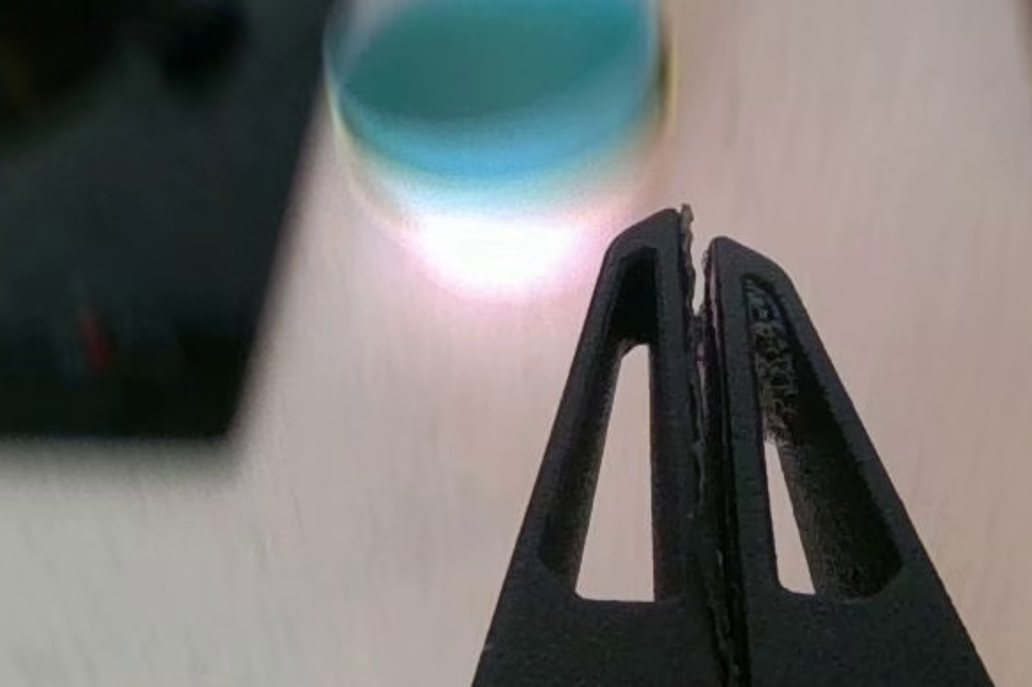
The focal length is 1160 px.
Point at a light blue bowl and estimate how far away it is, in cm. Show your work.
Position in the image: (496, 54)
Edges: (329, 87), (657, 28)
Span in pixels = sqrt((657 - 329)^2 + (87 - 28)^2) = 333 px
True span: about 11.7 cm
Distance from the camera = focal length * true span / span in pixels = 1160 * 11.7 / 333 = 40.8 cm
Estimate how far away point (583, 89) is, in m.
0.425
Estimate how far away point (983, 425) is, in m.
0.388
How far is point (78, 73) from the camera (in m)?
0.508
